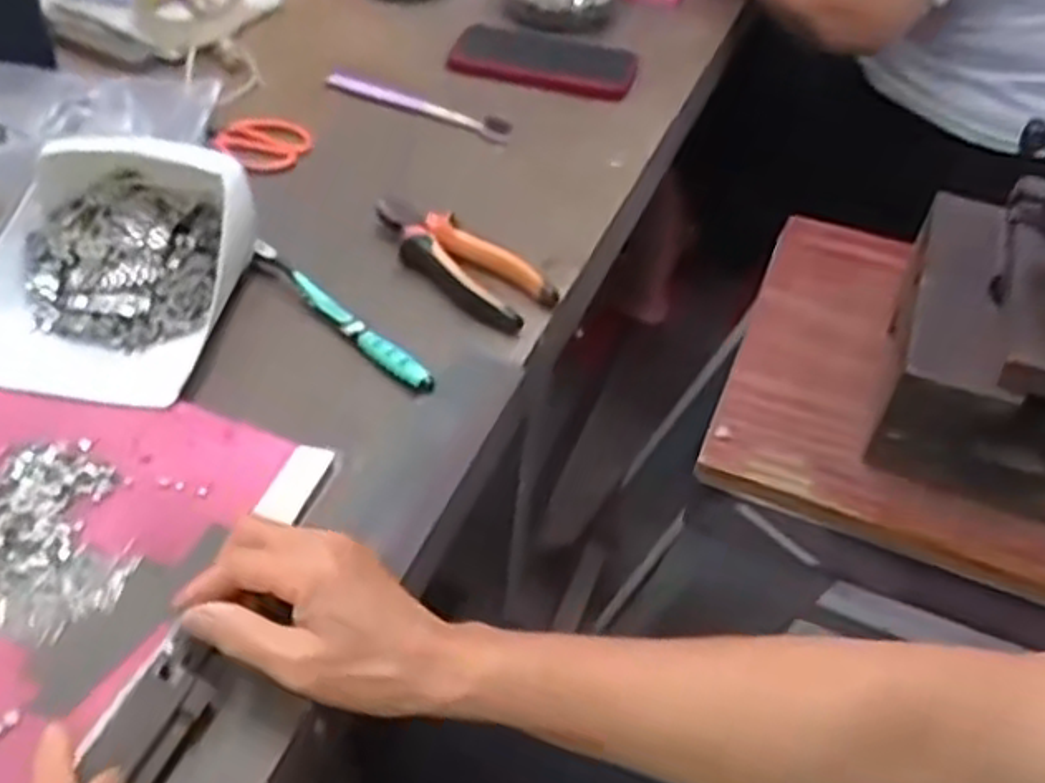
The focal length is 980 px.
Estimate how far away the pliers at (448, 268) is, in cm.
68.0
